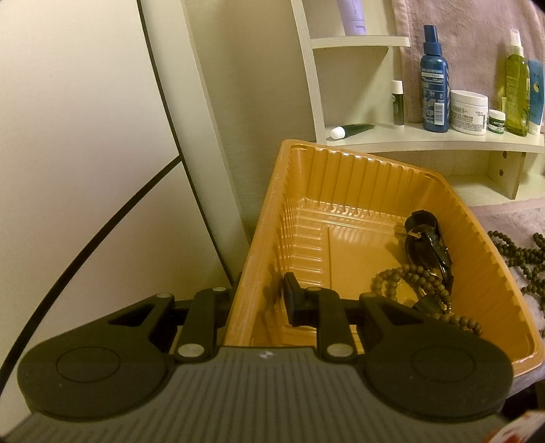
Prompt: The white shelf at (425, 141) — depth (cm)?
Response: 27.3

Prompt: Can you tell how far the small tube at (352, 130) is from the camera (cm)?
Response: 32.6

Prompt: Work out how far the blue spray bottle at (434, 88) is from the camera's viewpoint. (in cm)
Response: 25.7

Prompt: What distance separates the orange plastic tray at (340, 170) from point (150, 113) (cm)?
Response: 27.5

Prompt: Please tell me whether point (419, 237) or point (437, 287) is farther from the camera.
Response: point (419, 237)

Prompt: Point (237, 161) closer than 70 centimeters to the lens?
Response: Yes

Prompt: Is the gap between the camera and the orange plastic tray at (340, 170) smaller than 50 centimeters?
Response: Yes

